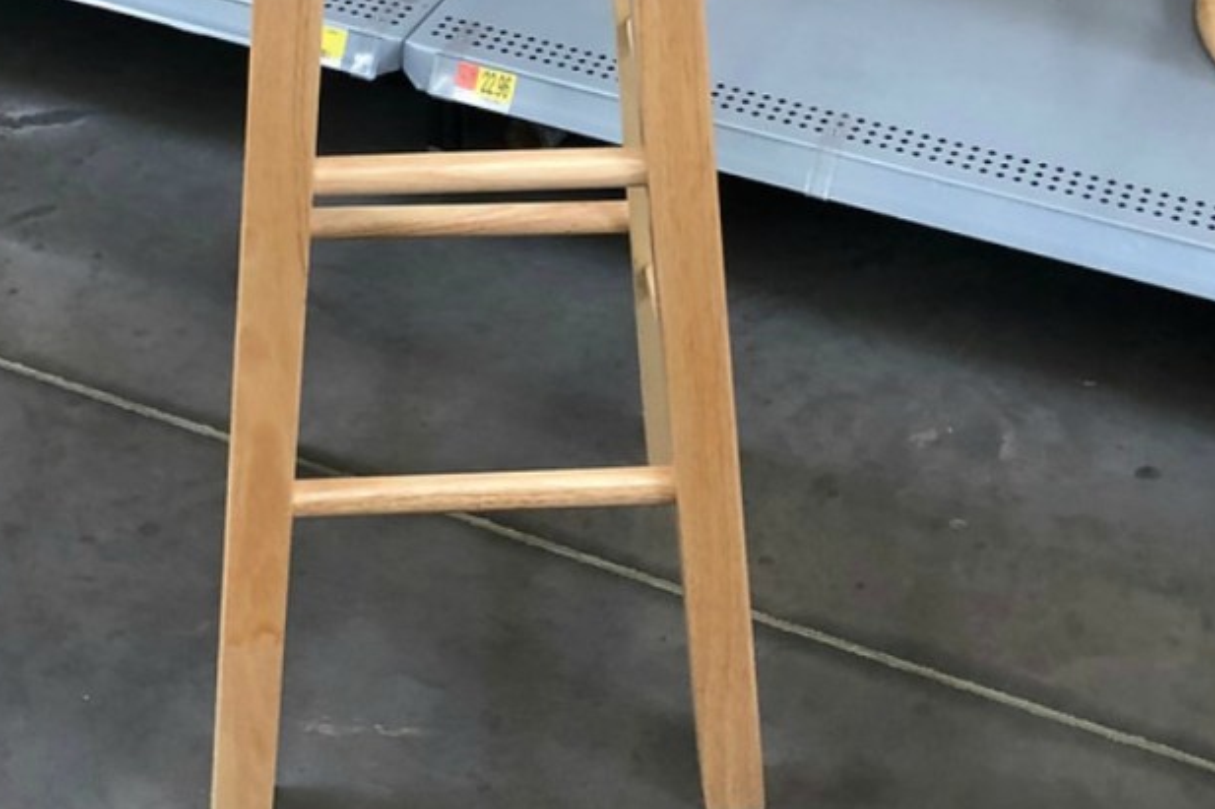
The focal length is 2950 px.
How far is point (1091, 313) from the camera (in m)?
2.536
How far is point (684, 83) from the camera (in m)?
1.759
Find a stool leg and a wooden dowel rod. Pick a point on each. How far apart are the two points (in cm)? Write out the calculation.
Stool leg: at (274, 274), depth: about 180.5 cm
Wooden dowel rod: at (485, 491), depth: about 185.8 cm
Offset across the image: about 18.7 cm
Depth offset = 185.8 - 180.5 = 5.3 cm
Total distance = sqrt(offset across the image^2 + depth offset^2) = sqrt(18.7^2 + 5.3^2) = 19.4 cm
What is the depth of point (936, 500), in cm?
232.0
